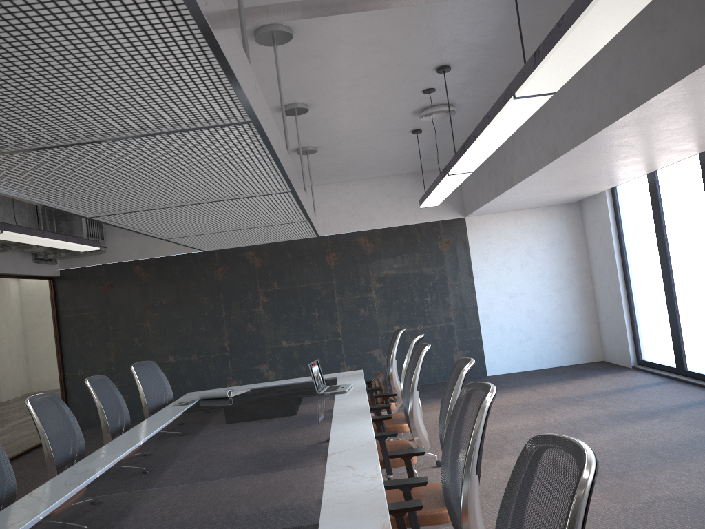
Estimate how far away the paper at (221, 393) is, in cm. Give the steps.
Endpoints: (198, 393), (249, 391)
Real size ≈ 50.1 cm
Apparent size = √((249 - 198)² + (393 - 391)²) = 51 px
Focal length ≈ 610 px
Depth = focal length · real size / apparent size = 610 · 50.1 / 51 = 599.2 cm
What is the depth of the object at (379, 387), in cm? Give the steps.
Endpoints: (377, 372), (382, 404)
Real size ≈ 33.0 cm
Apparent size = √((382 - 377)² + (404 - 372)²) = 32 px
Depth = focal length · real size / apparent size = 610 · 33.0 / 32 = 629.1 cm
